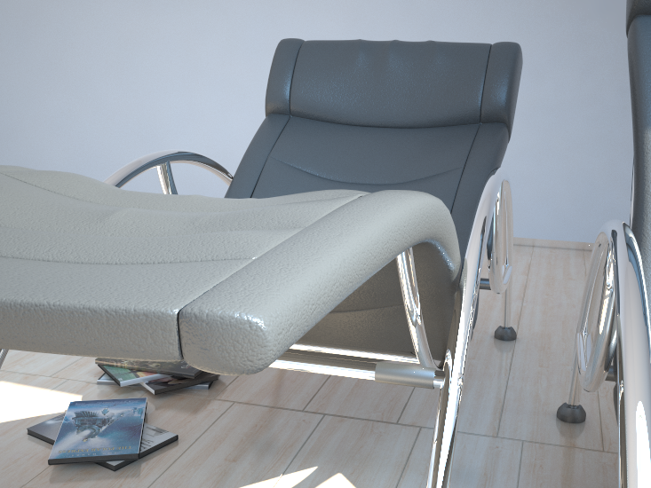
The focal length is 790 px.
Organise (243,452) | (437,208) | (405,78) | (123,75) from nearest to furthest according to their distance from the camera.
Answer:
1. (437,208)
2. (243,452)
3. (405,78)
4. (123,75)

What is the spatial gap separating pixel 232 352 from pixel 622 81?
3.65m

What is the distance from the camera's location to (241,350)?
57cm

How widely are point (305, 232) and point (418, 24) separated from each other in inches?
136

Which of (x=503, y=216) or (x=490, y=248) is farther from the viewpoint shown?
(x=503, y=216)

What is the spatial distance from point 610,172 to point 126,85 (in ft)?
8.79

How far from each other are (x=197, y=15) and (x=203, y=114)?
53cm

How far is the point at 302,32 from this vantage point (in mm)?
4186

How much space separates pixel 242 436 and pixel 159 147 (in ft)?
9.68

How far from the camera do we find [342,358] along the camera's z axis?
5.34ft

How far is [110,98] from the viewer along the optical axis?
4.59m

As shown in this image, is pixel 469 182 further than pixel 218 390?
No

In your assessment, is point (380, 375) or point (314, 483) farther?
point (314, 483)

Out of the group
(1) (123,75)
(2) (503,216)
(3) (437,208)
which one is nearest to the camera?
(3) (437,208)

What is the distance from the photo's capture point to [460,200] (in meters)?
1.91

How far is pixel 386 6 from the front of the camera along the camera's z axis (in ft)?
13.2

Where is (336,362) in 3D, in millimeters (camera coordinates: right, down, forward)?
(16, 180, 1190)

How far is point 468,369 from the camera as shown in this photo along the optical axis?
2335mm

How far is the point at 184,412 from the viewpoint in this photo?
2021 mm

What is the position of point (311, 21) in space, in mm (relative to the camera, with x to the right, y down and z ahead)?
(-73, -1160, 4161)

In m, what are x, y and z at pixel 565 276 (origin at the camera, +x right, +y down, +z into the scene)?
(1.06, 0.14, 3.45)

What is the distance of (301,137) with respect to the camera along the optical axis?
2.24 meters

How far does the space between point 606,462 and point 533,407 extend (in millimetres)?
317
